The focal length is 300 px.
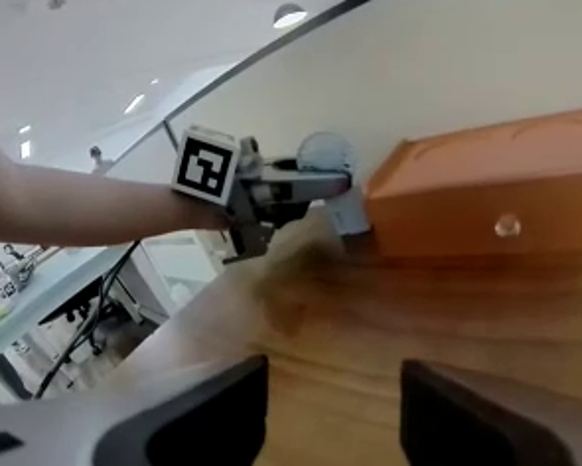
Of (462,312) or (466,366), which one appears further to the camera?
(462,312)

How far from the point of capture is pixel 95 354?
1978 mm

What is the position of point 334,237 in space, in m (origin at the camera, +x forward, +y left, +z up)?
(0.377, -0.055, -0.007)

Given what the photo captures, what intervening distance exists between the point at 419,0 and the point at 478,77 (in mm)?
109

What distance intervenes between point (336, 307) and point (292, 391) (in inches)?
3.38

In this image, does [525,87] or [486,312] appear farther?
[525,87]

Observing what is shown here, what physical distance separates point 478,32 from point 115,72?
408.3cm

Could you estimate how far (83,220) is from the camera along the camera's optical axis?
0.925ft

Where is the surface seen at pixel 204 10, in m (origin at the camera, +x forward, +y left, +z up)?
(3.436, 1.274, 2.989)

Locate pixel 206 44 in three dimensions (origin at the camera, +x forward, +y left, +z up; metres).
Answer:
(3.714, 1.260, 2.616)

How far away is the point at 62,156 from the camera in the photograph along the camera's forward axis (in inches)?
126.43

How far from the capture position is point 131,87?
3357 mm

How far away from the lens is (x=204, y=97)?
0.534 metres

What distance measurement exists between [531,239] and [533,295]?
0.049 m

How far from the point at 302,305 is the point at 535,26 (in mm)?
368

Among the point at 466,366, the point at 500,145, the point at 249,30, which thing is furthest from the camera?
the point at 249,30

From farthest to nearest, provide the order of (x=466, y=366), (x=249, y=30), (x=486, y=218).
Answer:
1. (x=249, y=30)
2. (x=486, y=218)
3. (x=466, y=366)

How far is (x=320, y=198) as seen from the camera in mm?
338

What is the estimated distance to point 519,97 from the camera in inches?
9.56

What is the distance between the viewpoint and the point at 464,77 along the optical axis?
269 mm

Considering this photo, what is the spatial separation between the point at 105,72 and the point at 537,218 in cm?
418.3

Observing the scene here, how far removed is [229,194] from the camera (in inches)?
12.64

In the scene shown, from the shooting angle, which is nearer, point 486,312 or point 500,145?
point 486,312
